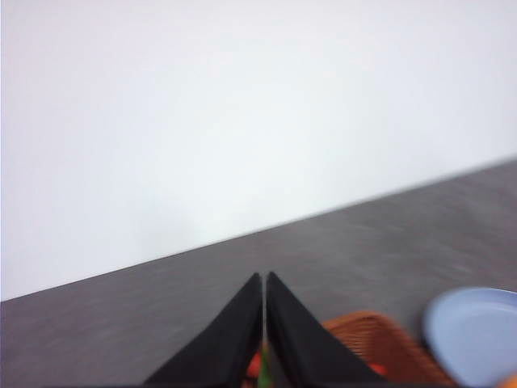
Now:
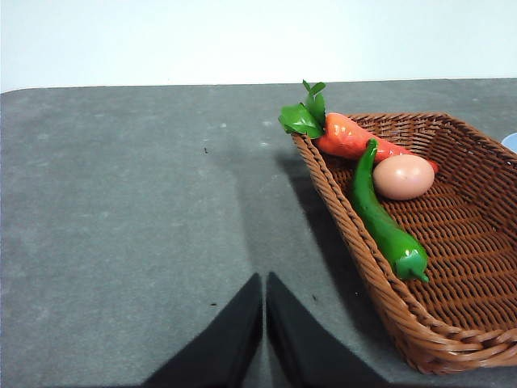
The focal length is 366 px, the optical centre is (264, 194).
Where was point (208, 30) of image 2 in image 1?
[144, 219]
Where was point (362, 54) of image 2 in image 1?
[290, 201]
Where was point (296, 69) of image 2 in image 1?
[234, 226]
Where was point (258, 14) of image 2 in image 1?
[190, 195]
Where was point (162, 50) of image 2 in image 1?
[103, 246]
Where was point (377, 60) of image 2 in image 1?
[305, 201]
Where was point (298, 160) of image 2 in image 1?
hidden
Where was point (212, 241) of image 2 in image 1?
out of view
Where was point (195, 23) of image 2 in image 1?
[131, 217]
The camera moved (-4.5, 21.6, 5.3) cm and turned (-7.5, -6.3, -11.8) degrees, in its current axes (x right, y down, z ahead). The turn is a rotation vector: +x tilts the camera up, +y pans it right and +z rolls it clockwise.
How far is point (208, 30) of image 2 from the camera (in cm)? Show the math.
In image 1: (144, 219)
Lens distortion: small
Corrected for the turn = (144, 219) rotated by (7.5, 6.3, 11.8) degrees = (189, 151)
Parallax in y = 151 - 30 = 121 px
Pixels from centre = 151 - 194 = -43 px
Depth = (focal length · move down - pixels from centre · move ahead) / parallax = (366 · 21.6 - (-43) · 5.3) / 121 = (7905.6 - (-227.9)) / 121 = 8133.5 / 121 = 67.2 cm
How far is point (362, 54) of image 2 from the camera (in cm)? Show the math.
In image 1: (290, 201)
Lens distortion: small
Corrected for the turn = (290, 201) rotated by (7.5, 6.3, 11.8) degrees = (334, 162)
Parallax in y = 162 - 54 = 108 px
Pixels from centre = 162 - 194 = -32 px
Depth = (focal length · move down - pixels from centre · move ahead) / parallax = (366 · 21.6 - (-32) · 5.3) / 108 = (7905.6 - (-169.6)) / 108 = 8075.2 / 108 = 74.8 cm
